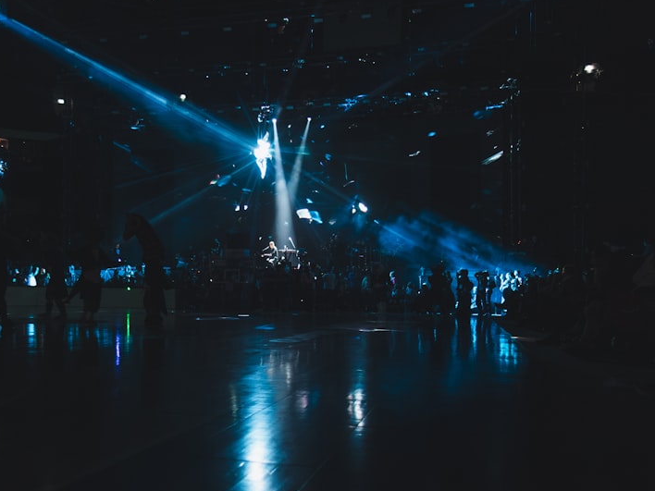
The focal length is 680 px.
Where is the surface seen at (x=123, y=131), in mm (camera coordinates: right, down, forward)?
(-7205, -4018, 23772)

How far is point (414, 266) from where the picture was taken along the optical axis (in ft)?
71.7

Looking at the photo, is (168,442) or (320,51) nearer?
(168,442)

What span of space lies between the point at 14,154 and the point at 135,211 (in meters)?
4.47

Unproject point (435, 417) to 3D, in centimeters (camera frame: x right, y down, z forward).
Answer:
(53, 85, 335)

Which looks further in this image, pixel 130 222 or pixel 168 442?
pixel 130 222

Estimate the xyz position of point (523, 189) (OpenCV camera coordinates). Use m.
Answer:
(4.77, -1.38, 16.55)

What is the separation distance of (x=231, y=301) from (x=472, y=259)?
24.9 ft

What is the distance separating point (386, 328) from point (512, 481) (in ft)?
29.7

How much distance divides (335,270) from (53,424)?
60.8 ft

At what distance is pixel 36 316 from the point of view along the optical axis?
43.1ft

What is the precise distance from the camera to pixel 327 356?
20.6 ft

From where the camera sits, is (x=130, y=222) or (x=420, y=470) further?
(x=130, y=222)

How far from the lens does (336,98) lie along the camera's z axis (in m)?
17.8

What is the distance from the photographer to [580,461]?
251cm

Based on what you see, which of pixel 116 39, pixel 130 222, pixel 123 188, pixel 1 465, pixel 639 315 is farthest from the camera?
pixel 123 188

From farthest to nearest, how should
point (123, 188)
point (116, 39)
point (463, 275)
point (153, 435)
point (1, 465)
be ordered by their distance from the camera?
point (123, 188) > point (463, 275) > point (116, 39) > point (153, 435) > point (1, 465)

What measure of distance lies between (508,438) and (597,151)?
15.9m

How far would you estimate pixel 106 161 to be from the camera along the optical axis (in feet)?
69.1

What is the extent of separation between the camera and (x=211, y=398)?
372 cm

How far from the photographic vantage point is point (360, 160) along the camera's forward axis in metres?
23.1

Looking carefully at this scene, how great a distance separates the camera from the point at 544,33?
14293 mm

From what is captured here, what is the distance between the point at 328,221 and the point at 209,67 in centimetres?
810
